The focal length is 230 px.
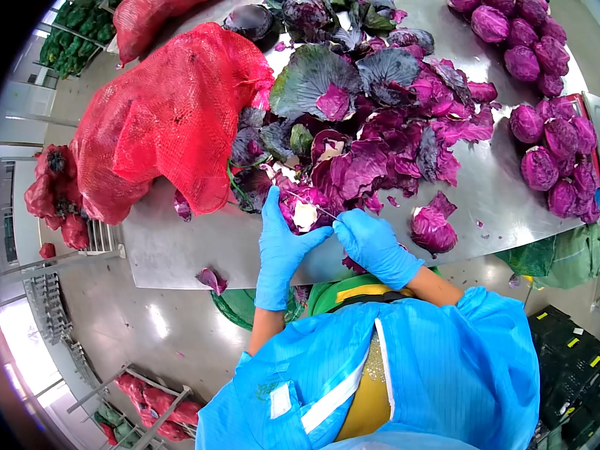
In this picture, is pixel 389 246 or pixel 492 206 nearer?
pixel 389 246

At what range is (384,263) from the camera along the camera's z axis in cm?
31.7

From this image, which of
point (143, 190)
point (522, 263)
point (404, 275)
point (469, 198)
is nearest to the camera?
point (404, 275)

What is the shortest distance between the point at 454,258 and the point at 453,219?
3.43 inches

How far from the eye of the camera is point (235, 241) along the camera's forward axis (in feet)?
1.675

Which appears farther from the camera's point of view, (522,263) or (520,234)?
(522,263)

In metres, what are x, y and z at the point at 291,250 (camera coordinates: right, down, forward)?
(-0.012, 0.038, 0.347)

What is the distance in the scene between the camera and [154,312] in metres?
1.618

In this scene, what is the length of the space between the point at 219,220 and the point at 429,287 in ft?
1.483

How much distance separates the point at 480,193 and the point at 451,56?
0.346m

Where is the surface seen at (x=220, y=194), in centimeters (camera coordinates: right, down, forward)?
(-14.8, -5.7, 41.1)

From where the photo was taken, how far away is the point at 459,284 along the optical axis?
111.5cm

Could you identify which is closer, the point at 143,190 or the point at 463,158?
the point at 463,158

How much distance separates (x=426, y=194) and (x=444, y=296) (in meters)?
0.213

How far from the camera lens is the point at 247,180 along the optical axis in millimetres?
471

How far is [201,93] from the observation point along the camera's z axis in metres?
0.320

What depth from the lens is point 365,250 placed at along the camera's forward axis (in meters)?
0.317

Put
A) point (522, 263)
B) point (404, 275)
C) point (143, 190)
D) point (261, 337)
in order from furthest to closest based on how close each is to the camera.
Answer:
point (522, 263) → point (143, 190) → point (261, 337) → point (404, 275)

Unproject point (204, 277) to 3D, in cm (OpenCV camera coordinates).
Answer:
(-24.1, 12.9, 53.4)

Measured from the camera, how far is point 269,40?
436 millimetres

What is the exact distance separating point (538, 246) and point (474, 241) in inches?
26.43

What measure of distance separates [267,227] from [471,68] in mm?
592

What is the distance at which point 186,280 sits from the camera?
1.828 feet
